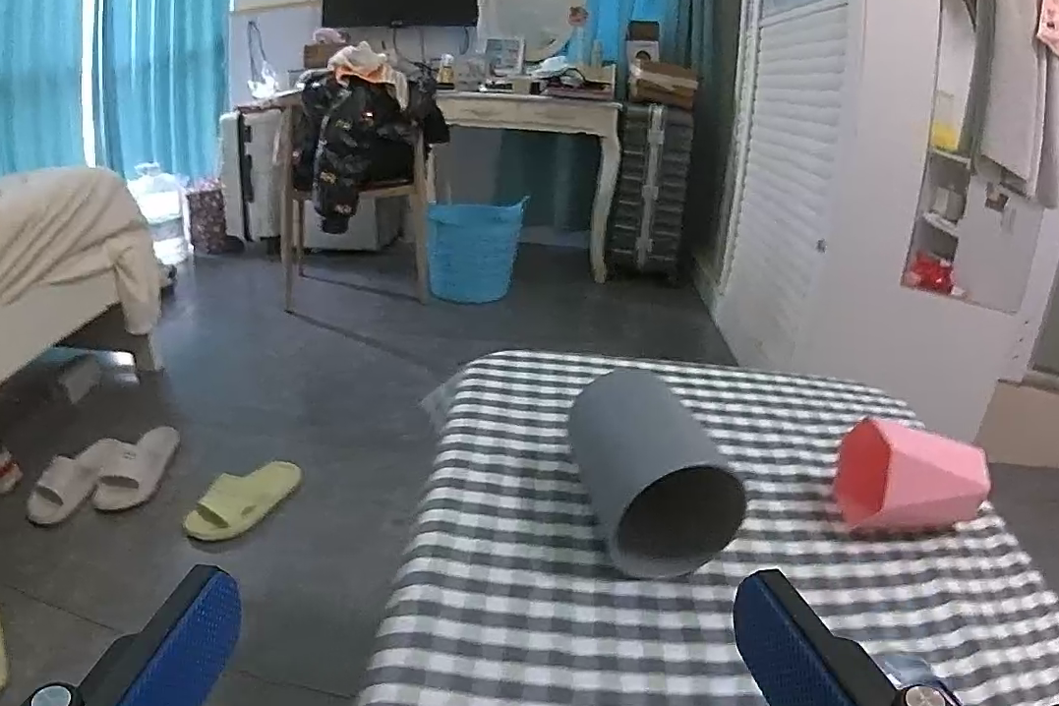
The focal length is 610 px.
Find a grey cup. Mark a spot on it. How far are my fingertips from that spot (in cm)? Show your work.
Where the fingertips would meet: pixel (484, 554), depth ≈ 13.1 cm
Grey cup: pixel (668, 501), depth ≈ 31.6 cm
Ahead = object depth - fingertip depth = 31.6 - 13.1 = 18.5 cm
Right of the fingertips ≈ 10.0 cm
Down from the fingertips ≈ 2.2 cm
Straight-line distance = √(ahead² + right² + down²) = √(18.5² + 10.0² + 2.2²) = 21.1 cm
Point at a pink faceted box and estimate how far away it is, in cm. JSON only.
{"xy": [898, 480], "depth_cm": 28.3}
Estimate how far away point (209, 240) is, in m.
2.57
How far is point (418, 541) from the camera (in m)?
0.30
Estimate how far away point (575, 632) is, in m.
0.26
